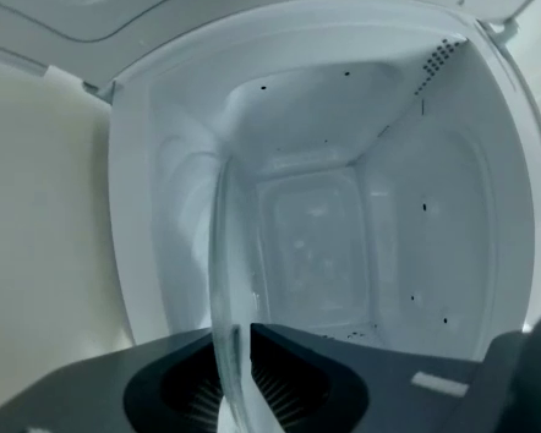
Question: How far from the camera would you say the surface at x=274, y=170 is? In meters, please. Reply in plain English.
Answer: Roughly 0.296 meters.

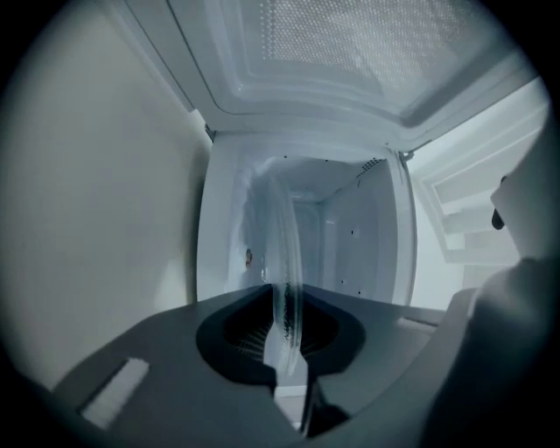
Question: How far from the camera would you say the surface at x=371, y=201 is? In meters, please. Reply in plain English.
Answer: Roughly 0.158 meters.

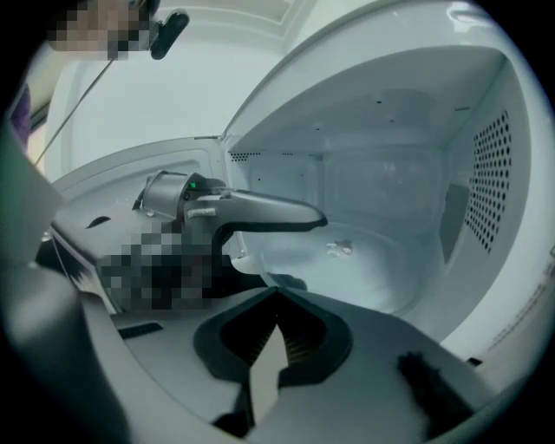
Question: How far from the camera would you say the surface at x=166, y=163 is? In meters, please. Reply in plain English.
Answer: Roughly 0.151 meters.

